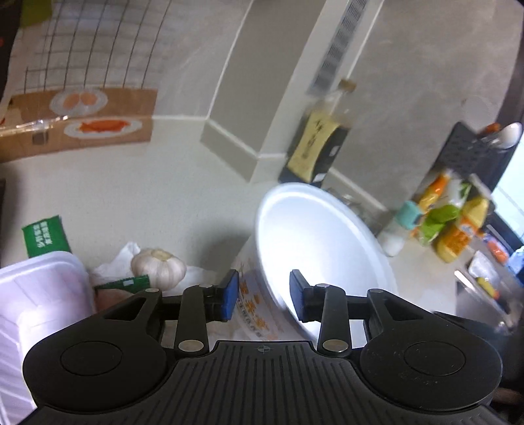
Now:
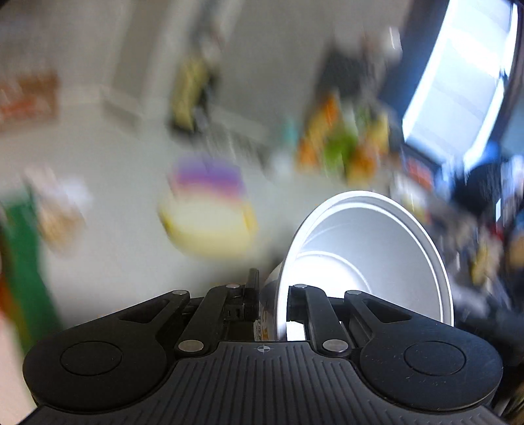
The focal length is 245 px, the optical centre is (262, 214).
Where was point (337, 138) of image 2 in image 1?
[439, 212]
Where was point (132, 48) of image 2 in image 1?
[253, 78]
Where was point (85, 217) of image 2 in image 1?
hidden
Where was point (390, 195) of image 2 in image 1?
[467, 272]
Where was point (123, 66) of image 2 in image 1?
[239, 96]
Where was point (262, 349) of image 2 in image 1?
on the gripper
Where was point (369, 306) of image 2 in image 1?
on the gripper
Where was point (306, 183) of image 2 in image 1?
[409, 263]
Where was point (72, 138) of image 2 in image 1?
[178, 175]
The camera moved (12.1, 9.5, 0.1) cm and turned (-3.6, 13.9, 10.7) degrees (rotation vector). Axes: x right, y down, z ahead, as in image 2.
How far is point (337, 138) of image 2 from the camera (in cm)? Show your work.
Match in image 1: (439, 212)
Lens distortion: too large to triangulate
Depth ≈ 65.0 cm
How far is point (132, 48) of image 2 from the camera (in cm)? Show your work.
Match in image 1: (253, 78)
Lens distortion: too large to triangulate
Depth ≈ 40.7 cm
